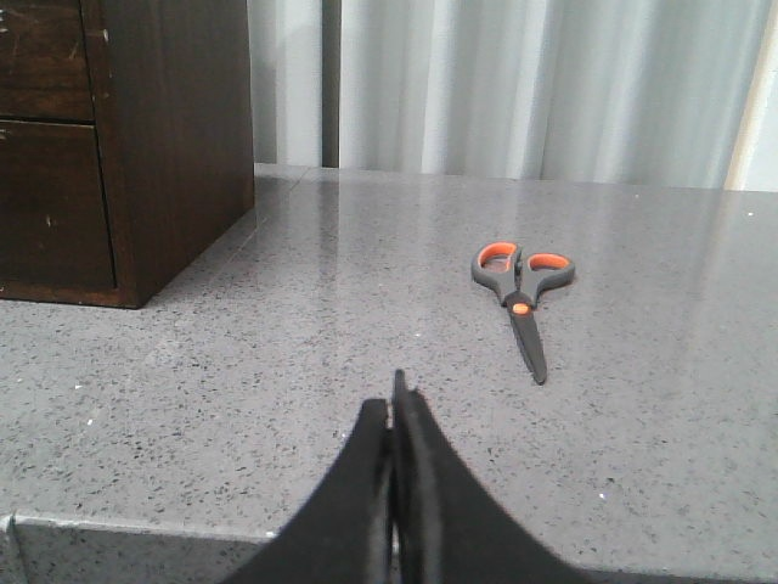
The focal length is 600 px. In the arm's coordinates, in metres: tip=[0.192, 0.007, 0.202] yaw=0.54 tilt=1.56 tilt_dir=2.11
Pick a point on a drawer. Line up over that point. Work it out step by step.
Drawer: pixel (52, 209)
Spot straight below the gripper: below the picture
Error right in the picture ≈ -0.199 m
Error up in the picture ≈ 0.244 m
Picture right, in the arm's axes = (cos(yaw), sin(yaw)) = (cos(0.54), sin(0.54)) = (0.858, 0.514)
Picture up, in the arm's axes = (-sin(yaw), cos(yaw)) = (-0.514, 0.858)
Move = error right × picture right + error up × picture up = -0.199 × (0.858, 0.514) + 0.244 × (-0.514, 0.858) = (-0.296, 0.107) m
Goal = tip + move = (0.192, 0.007) + (-0.296, 0.107) = (-0.104, 0.114) m
Distance to move = √((-0.296)² + 0.107²) = 0.315 m
Lined up already (within 0.02 m)? 0.315 ≥ 0.02, so no
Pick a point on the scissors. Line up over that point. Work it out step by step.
Scissors: pixel (499, 267)
Spot straight below the gripper: below the picture
Error right in the picture ≈ 0.085 m
Error up in the picture ≈ 0.355 m
Picture right, in the arm's axes = (cos(yaw), sin(yaw)) = (cos(0.54), sin(0.54)) = (0.858, 0.514)
Picture up, in the arm's axes = (-sin(yaw), cos(yaw)) = (-0.514, 0.858)
Move = error right × picture right + error up × picture up = 0.085 × (0.858, 0.514) + 0.355 × (-0.514, 0.858) = (-0.110, 0.348) m
Goal = tip + move = (0.192, 0.007) + (-0.110, 0.348) = (0.082, 0.355) m
Distance to move = √((-0.110)² + 0.348²) = 0.365 m
Lined up already (within 0.02 m)? 0.365 ≥ 0.02, so no
